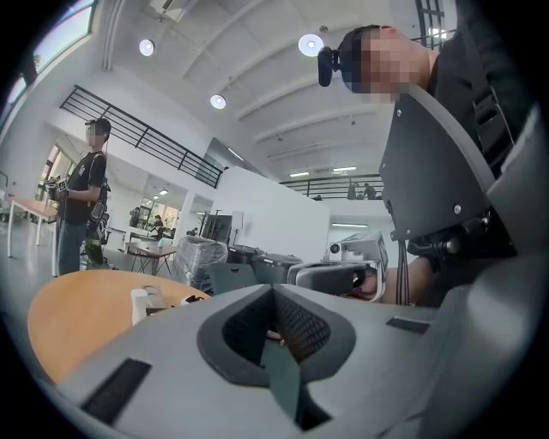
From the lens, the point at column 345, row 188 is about 5.26 m away.
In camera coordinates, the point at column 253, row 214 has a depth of 4.34 m.
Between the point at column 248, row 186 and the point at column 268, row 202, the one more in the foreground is the point at column 268, row 202.
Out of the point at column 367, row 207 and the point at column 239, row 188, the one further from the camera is the point at column 239, row 188.
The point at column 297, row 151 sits 7.93 m from the camera.
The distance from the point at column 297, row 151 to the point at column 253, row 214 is 5.98 m.
